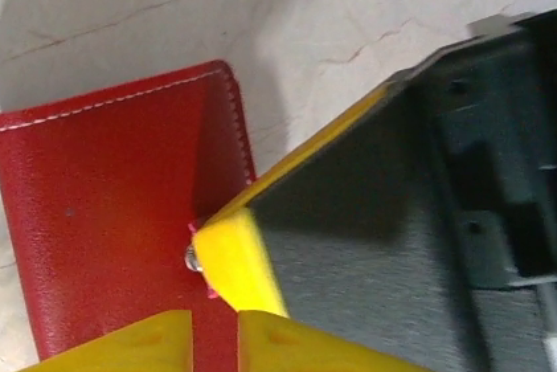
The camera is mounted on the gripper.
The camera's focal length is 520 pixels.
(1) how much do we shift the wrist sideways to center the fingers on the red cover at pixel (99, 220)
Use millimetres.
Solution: Left: 28 millimeters
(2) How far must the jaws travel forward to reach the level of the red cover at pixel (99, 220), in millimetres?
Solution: 40 millimeters
